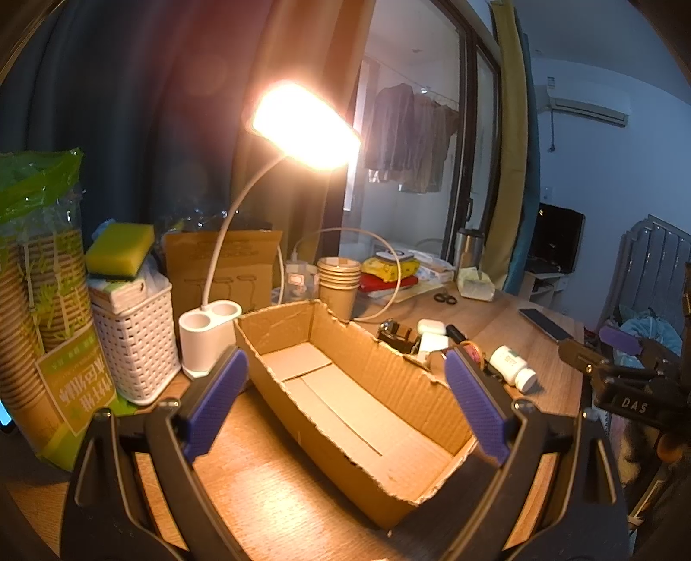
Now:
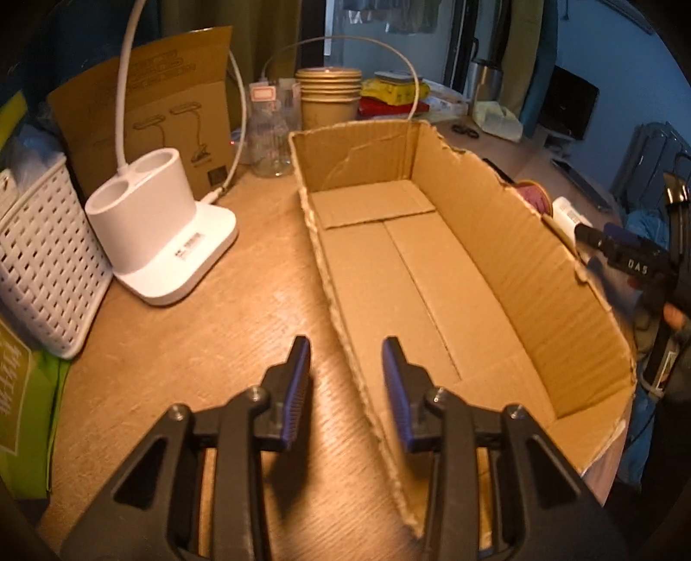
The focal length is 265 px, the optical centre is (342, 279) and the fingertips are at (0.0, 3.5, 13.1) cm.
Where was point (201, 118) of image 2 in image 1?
[254, 286]
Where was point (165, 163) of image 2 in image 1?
[233, 314]
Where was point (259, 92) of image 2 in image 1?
[293, 277]
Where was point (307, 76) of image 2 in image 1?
[324, 268]
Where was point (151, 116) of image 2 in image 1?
[225, 276]
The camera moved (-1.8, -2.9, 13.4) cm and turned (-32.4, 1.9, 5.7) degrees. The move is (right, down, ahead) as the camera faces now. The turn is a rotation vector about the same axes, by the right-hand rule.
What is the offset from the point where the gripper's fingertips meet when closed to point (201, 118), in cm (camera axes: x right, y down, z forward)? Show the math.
Same point in image 1: (254, 286)
Lens distortion: too large to triangulate
Estimated depth ≈ 18.3 cm
Right of the camera ≈ -12.9 cm
Down from the camera ≈ -14.6 cm
From the fingertips = (right, down, depth) - fingertips = (-12.9, -14.6, 18.3) - (0.0, 3.5, 13.1) = (-12.9, -18.1, 5.2) cm
If I closed now, would that point be between the fingertips? no
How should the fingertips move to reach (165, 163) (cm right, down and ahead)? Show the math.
Same point in image 1: (233, 314)
Lens distortion: too large to triangulate
Estimated depth ≈ 15.1 cm
Right of the camera ≈ -13.2 cm
Down from the camera ≈ -8.6 cm
From the fingertips = (right, down, depth) - fingertips = (-13.2, -8.6, 15.1) - (0.0, 3.5, 13.1) = (-13.2, -12.1, 2.0) cm
If I closed now, would that point be between the fingertips? no
